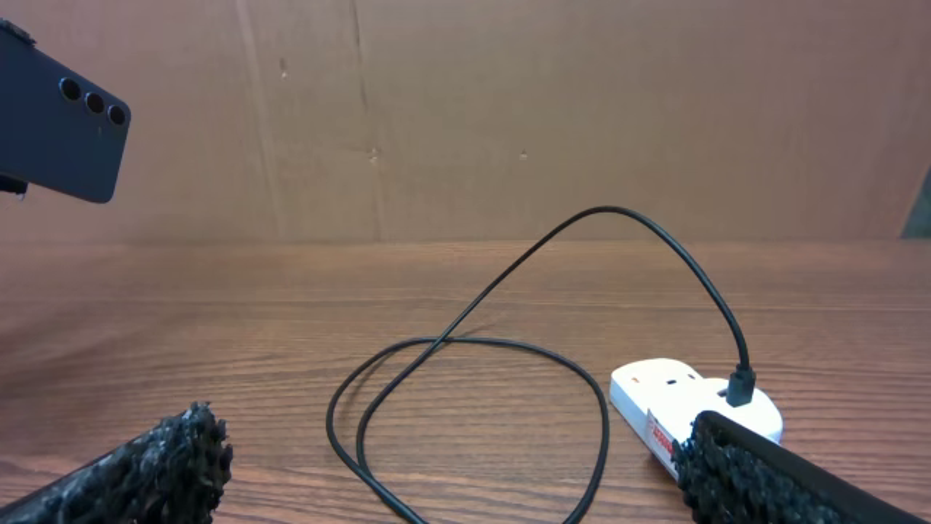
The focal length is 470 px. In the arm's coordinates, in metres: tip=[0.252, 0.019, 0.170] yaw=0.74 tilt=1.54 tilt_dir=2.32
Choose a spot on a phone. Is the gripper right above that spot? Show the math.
Phone: pixel (66, 121)
Where the gripper would land: below the image
Gap right in the image ≈ -0.247 m
Gap up in the image ≈ 0.227 m
Image right, in the arm's axes = (cos(yaw), sin(yaw)) = (cos(0.74), sin(0.74)) = (0.738, 0.674)
Image up, in the arm's axes = (-sin(yaw), cos(yaw)) = (-0.674, 0.738)
Move = gap right · image right + gap up · image up = -0.247 · (0.738, 0.674) + 0.227 · (-0.674, 0.738) = (-0.335, 0.001) m
New position = tip + move = (0.252, 0.019) + (-0.335, 0.001) = (-0.083, 0.020) m
Length of the move = √((-0.335)² + 0.001²) = 0.335 m
Lined up (within 0.02 m)? 0.335 ≥ 0.02, so no
